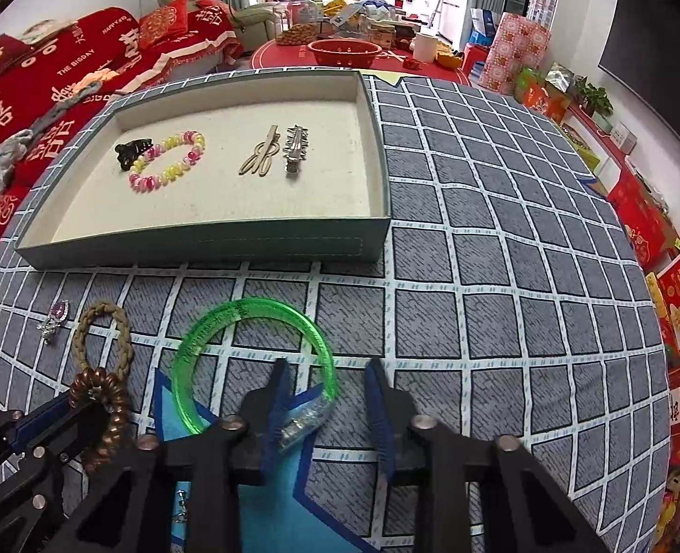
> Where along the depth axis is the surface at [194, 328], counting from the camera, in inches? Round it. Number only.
5
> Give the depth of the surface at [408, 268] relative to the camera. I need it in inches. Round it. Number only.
6
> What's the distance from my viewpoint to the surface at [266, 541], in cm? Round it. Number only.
8
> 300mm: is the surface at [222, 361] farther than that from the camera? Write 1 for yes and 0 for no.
0
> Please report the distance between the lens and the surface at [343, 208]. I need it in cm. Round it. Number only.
18
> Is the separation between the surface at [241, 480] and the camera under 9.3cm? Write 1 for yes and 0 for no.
1
